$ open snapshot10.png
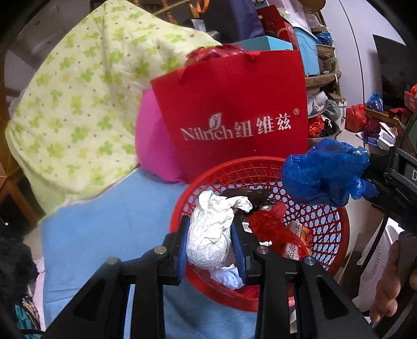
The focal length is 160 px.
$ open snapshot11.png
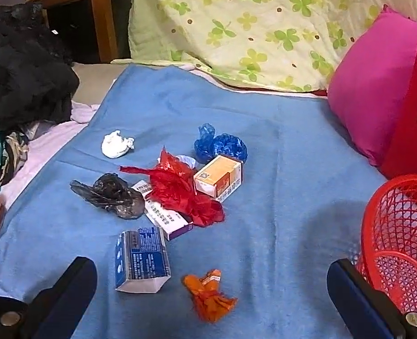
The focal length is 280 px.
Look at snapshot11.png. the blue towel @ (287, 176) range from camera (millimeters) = 510
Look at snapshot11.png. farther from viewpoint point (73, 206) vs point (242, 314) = point (73, 206)
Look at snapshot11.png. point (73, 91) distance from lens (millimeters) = 833
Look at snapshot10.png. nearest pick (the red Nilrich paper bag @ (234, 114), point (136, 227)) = red Nilrich paper bag @ (234, 114)
